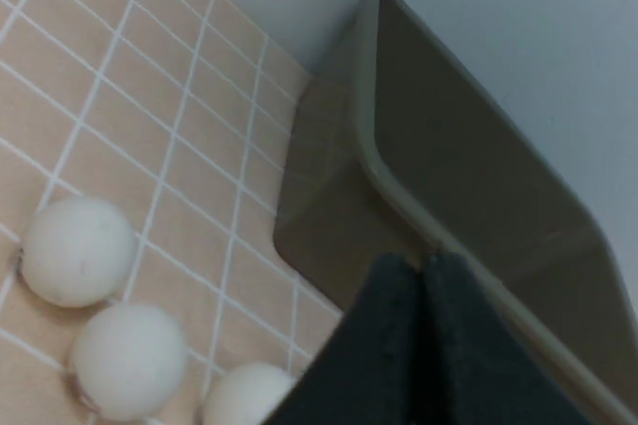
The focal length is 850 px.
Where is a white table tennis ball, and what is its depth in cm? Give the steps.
Position in the image: (79, 241)
Edge pixels: (74, 306), (82, 198)
Size in pixels = sqrt((82 - 74)**2 + (306 - 198)**2) = 108 px
Real size ~ 3.8 cm
Distance = focal length * real size / size in pixels = 850 * 3.8 / 108 = 29.9 cm
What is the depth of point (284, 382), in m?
0.339
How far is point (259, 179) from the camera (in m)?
0.480
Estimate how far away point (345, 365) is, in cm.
8.5
